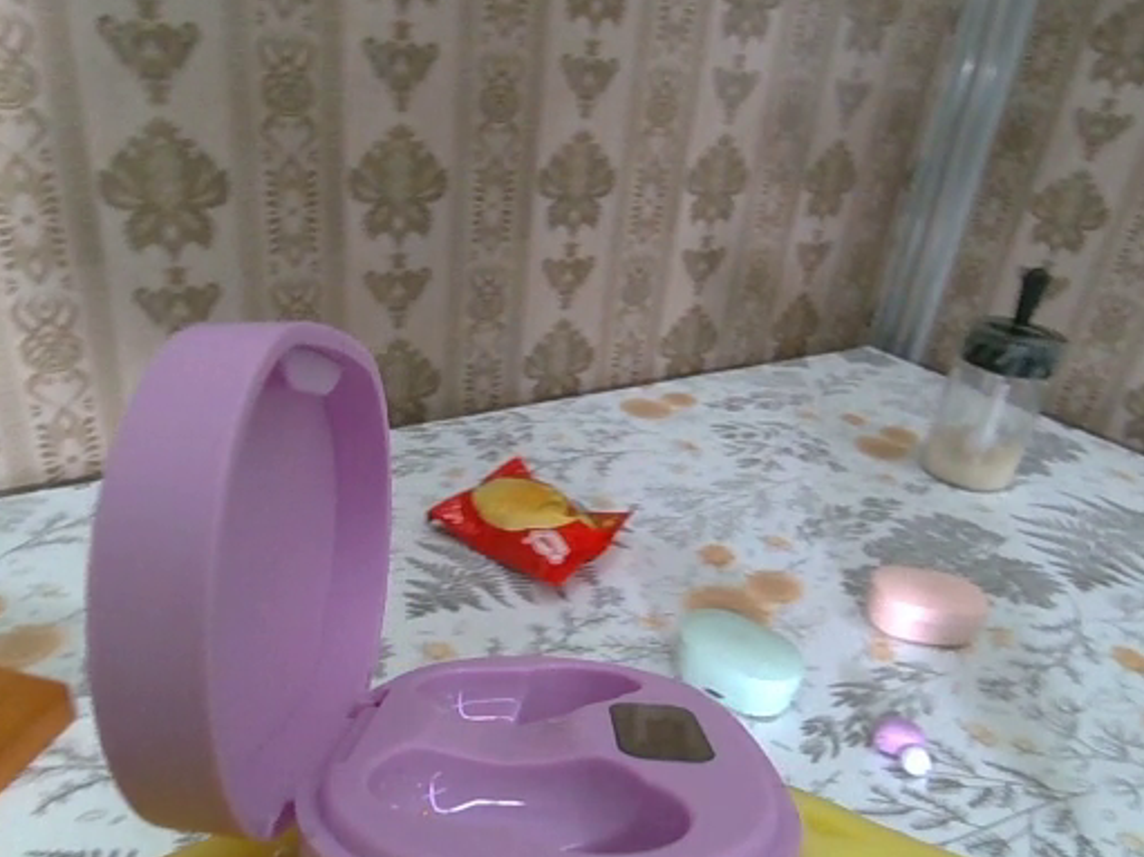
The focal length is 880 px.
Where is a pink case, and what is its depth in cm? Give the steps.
Pixel: (921, 607)
Opposite edges: (870, 599), (985, 615)
Size in pixels = √((985 − 870)² + (615 − 599)²) = 116 px
Actual size ≈ 5.6 cm
Depth = focal length × actual size ÷ size in pixels = 880 × 5.6 ÷ 116 = 42.5 cm
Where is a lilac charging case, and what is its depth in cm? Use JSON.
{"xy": [547, 849], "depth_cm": 5.6}
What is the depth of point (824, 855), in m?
0.071
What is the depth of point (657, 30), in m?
0.605
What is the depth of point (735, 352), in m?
0.807
